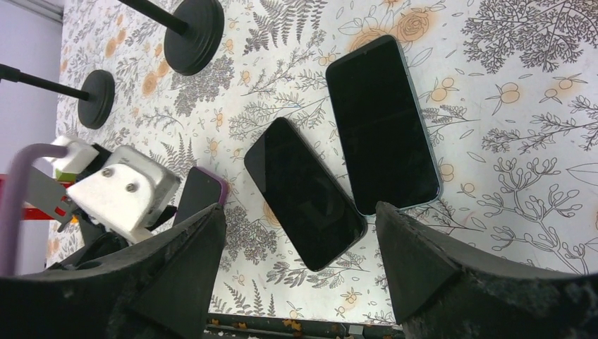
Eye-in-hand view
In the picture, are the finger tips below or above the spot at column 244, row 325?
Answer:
The finger tips appear above the spot at column 244, row 325 in the picture.
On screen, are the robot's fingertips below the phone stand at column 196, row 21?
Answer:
Yes.
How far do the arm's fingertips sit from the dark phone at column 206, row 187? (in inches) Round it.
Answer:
Looks like 10 inches.
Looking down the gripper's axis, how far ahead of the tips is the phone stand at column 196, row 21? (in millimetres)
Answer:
331 millimetres in the pointing direction.
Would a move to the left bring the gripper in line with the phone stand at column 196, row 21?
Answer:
Yes
